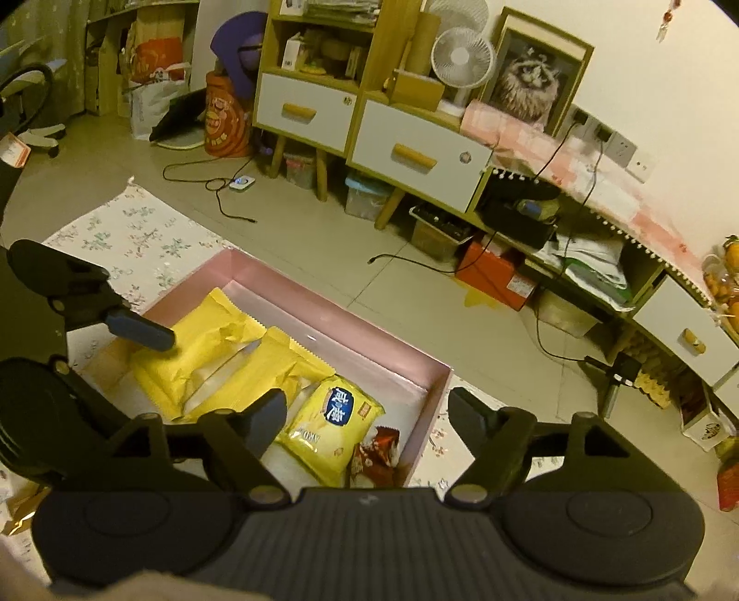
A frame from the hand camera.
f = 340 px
Q: How far into the scene is the point at x=377, y=456, counting from the camera, in inches? Number only.
A: 9.4
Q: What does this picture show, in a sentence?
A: A black gripper is positioned over a table with a box of wrapped snacks, in a room with a long cabinet, a fan and a framed animal picture.
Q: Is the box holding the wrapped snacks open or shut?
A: The box is open at the top.
Q: does the spot at x=588, y=314 sit closer to the lens than the pink box at x=351, y=324 does
Answer yes or no.
A: No
Q: Of the two, the spot at x=110, y=244 and the spot at x=172, y=531, which is closest to the camera?
A: spot at x=172, y=531
Q: If I'm looking through this camera, how far away is the blue label at x=338, y=406, in inches? Number only.
A: 10.5
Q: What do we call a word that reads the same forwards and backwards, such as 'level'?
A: A word that reads the same in both directions is called a palindrome.
